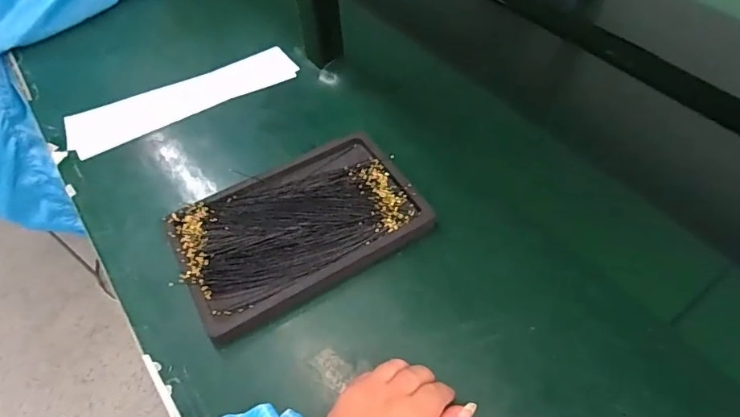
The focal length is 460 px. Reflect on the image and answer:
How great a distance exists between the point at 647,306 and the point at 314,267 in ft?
1.037

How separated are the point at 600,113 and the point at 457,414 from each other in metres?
0.770

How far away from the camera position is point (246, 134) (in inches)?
23.36

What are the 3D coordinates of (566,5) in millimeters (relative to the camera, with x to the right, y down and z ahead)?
(425, -439, 994)

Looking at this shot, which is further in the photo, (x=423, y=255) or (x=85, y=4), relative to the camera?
(x=85, y=4)

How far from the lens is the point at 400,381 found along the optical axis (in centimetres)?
35.9

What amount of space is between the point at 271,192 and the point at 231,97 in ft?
0.662

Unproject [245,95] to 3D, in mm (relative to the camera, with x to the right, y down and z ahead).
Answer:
(-171, -156, 633)

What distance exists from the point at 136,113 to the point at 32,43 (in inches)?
10.80

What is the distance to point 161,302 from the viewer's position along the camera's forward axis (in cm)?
44.4

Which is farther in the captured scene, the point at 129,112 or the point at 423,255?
the point at 129,112

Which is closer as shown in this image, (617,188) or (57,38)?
(617,188)

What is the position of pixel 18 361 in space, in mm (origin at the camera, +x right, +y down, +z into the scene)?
(-912, 397, 1191)

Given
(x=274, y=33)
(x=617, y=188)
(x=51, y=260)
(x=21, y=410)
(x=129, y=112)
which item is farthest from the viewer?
(x=51, y=260)

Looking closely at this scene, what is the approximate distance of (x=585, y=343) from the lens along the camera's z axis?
405 mm

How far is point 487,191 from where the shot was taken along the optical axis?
1.655 ft

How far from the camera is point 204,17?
0.763 m

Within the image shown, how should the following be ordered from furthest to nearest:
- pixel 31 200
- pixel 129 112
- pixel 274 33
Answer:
pixel 31 200 → pixel 274 33 → pixel 129 112

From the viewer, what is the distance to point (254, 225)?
0.476 m

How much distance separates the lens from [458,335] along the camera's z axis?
0.420m

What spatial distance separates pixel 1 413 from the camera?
1119 mm

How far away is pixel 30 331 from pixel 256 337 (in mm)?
1169

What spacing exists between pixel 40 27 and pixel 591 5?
103.8 cm
